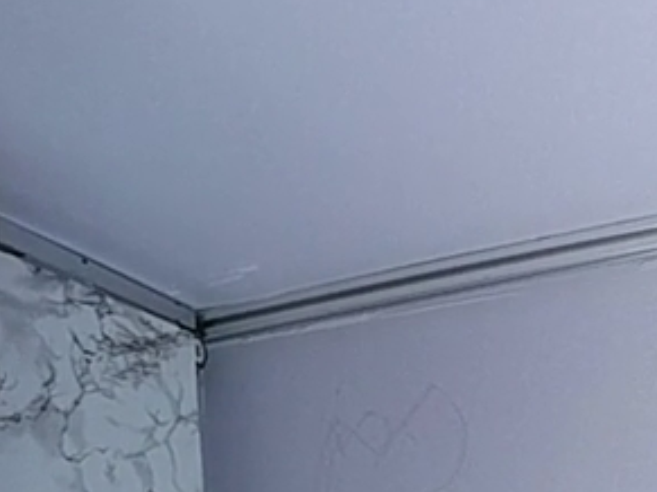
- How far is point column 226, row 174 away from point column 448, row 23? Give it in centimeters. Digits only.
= 20.3
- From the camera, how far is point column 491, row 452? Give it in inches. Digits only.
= 27.1
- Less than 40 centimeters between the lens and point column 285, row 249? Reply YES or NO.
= NO.
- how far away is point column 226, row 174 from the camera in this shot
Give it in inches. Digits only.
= 21.3
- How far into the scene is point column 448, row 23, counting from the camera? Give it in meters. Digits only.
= 0.411
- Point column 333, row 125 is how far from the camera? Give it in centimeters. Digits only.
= 49.7
